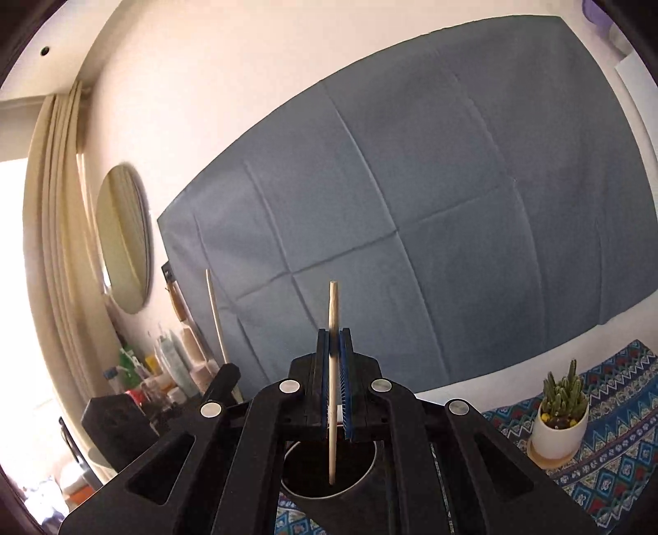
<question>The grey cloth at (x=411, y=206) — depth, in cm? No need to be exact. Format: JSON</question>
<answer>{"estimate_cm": 36}</answer>
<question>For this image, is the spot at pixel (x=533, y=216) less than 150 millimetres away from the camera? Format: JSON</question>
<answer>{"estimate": false}</answer>
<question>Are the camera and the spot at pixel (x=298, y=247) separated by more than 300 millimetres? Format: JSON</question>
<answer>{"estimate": true}</answer>
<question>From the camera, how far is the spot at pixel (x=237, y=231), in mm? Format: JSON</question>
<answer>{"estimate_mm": 494}</answer>
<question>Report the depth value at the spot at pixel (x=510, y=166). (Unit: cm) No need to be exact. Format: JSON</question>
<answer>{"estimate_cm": 28}</answer>
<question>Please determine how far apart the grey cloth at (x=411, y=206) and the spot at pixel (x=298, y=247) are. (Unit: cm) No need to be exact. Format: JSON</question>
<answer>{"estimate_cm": 21}</answer>
